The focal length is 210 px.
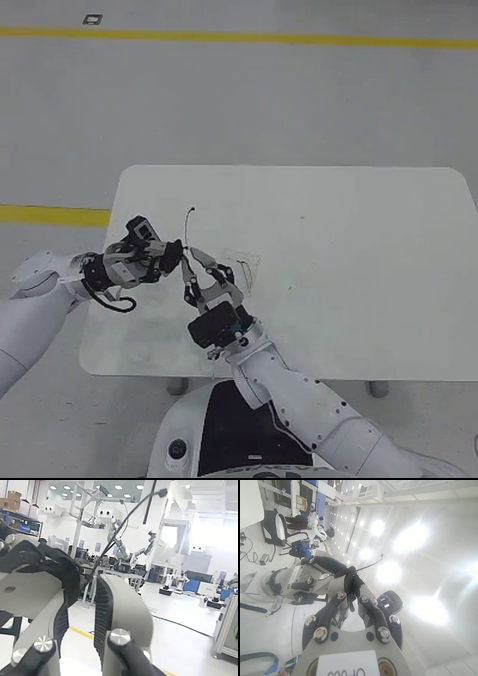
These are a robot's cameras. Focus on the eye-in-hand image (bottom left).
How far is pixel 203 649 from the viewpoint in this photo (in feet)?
10.832

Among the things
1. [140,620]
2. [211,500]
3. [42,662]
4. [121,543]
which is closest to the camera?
[42,662]

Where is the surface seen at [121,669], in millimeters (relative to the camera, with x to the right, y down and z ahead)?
(0, 34, 76)

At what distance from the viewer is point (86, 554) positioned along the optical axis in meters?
5.016

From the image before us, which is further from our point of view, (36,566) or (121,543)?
(121,543)

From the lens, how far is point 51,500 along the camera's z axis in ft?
23.112

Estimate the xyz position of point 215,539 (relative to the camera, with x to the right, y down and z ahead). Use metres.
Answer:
(2.960, -1.202, 7.337)

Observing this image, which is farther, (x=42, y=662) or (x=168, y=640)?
(x=168, y=640)

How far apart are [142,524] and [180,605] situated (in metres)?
2.636

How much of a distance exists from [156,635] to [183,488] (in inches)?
215.21

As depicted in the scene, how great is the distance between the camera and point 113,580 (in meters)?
0.111

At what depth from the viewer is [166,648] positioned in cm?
292.6

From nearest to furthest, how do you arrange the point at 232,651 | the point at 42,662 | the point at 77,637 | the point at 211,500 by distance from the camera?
the point at 42,662, the point at 77,637, the point at 232,651, the point at 211,500

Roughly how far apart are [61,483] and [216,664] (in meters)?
7.034

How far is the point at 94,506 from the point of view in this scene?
5.039 meters

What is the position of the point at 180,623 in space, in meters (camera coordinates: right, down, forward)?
(1.202, 0.955, 4.504)

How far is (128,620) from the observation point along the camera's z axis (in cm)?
9.4

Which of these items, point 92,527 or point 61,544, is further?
point 92,527

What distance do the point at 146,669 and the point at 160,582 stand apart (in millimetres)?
7282

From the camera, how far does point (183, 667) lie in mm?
2497

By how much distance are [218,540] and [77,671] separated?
755.8cm

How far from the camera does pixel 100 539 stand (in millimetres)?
5067

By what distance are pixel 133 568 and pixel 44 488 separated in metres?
4.877
